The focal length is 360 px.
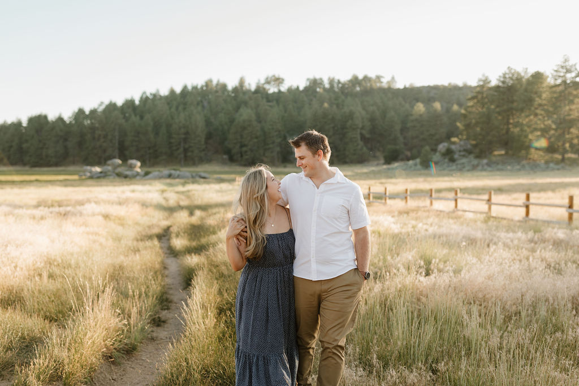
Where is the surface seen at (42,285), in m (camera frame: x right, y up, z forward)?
(-3.91, -1.46, 5.64)

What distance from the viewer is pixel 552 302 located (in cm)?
459

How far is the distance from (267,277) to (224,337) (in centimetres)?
190

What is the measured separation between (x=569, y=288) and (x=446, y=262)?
75.8 inches

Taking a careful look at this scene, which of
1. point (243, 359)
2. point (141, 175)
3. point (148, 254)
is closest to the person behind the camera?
point (243, 359)

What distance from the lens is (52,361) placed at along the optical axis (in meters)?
3.66

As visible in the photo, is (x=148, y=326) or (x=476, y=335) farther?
(x=148, y=326)

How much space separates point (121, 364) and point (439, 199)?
2011 centimetres

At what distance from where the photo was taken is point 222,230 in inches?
427

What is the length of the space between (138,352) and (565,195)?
2691 centimetres

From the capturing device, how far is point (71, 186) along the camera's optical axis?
38031 millimetres

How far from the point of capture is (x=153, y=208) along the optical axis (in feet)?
63.1

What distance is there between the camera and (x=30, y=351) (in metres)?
4.14

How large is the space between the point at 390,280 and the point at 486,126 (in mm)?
70079

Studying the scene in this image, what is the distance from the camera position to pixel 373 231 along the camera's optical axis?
9883 millimetres

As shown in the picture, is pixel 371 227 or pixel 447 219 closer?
pixel 371 227

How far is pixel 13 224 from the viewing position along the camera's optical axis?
34.7 ft

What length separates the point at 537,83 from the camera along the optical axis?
204 feet

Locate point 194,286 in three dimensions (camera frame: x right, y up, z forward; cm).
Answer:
(-171, -170, 646)

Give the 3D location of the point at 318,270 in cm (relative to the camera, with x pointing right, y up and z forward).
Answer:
(22, -61, 278)

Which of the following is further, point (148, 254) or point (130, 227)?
point (130, 227)

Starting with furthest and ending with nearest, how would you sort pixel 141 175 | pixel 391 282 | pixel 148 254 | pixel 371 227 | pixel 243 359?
pixel 141 175, pixel 371 227, pixel 148 254, pixel 391 282, pixel 243 359

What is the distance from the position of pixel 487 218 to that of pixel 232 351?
13.7m
